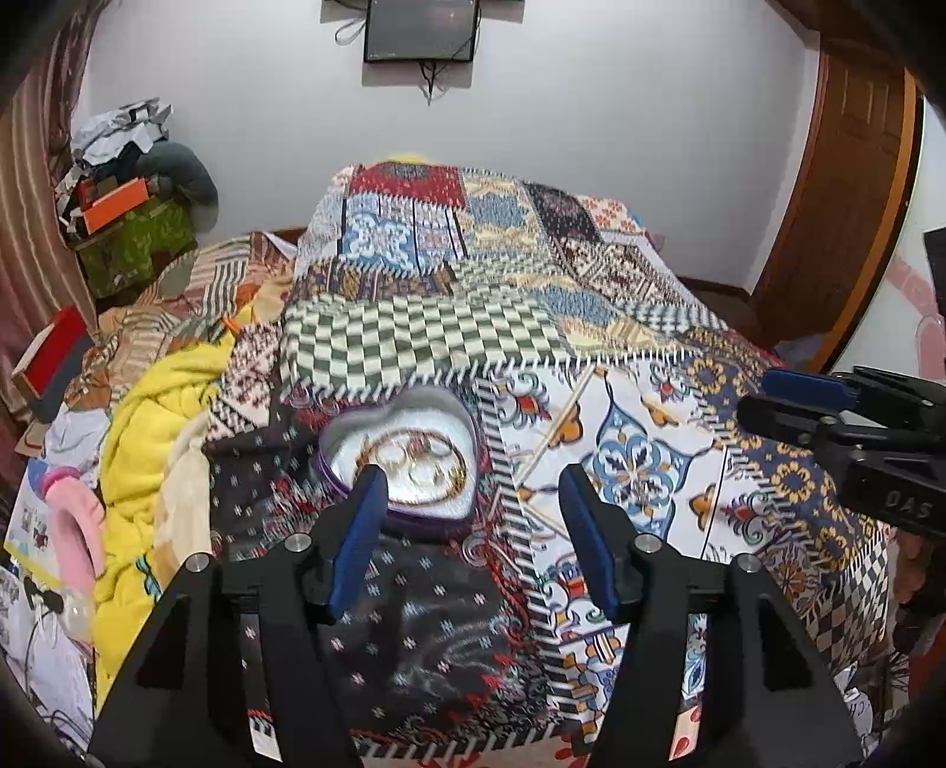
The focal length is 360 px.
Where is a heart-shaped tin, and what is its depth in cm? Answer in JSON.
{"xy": [402, 424], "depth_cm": 23.5}
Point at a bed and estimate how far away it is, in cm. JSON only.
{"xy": [650, 424], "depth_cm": 27.2}
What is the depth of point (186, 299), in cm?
68.5
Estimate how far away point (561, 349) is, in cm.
30.9
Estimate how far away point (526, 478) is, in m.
0.238
